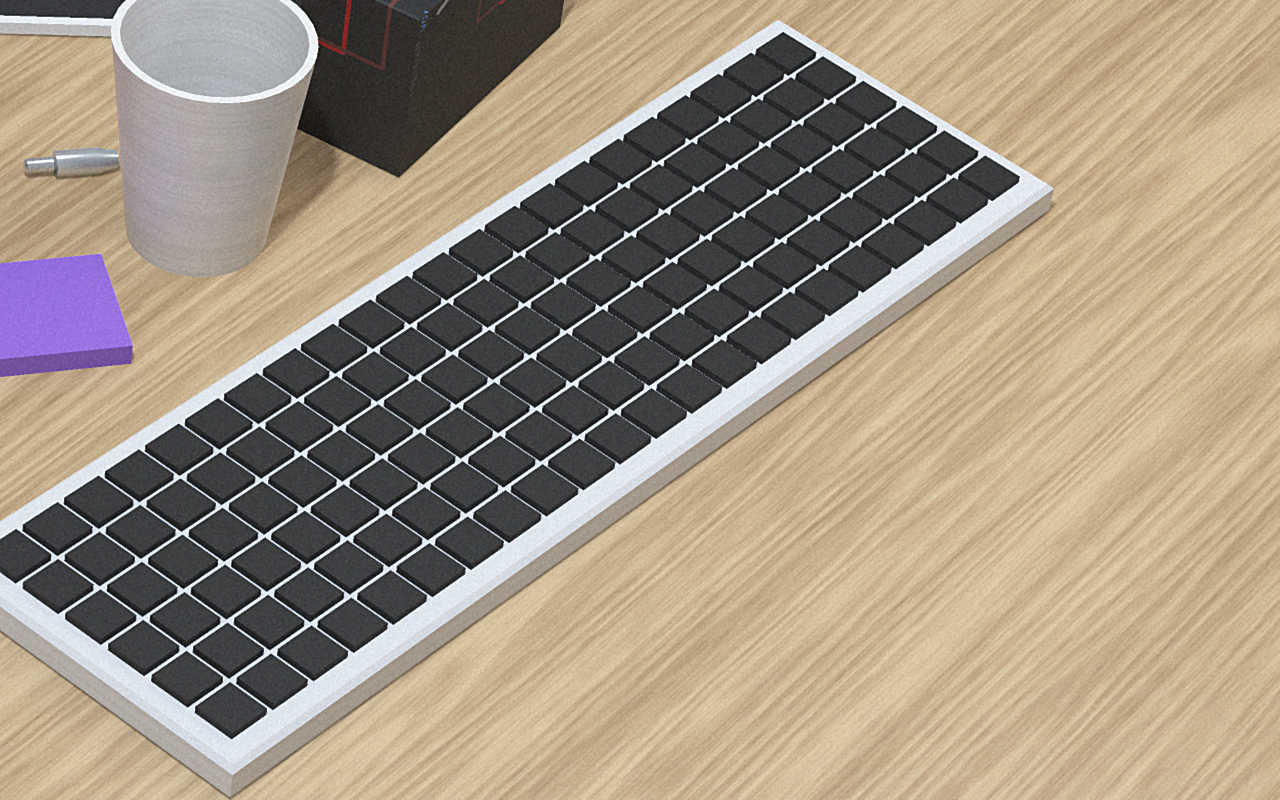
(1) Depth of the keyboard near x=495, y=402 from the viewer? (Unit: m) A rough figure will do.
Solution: approximately 1.8 m
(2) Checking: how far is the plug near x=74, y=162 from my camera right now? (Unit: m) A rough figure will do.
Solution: approximately 1.9 m
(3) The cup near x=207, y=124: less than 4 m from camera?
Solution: yes
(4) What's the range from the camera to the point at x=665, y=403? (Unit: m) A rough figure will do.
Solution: approximately 1.8 m
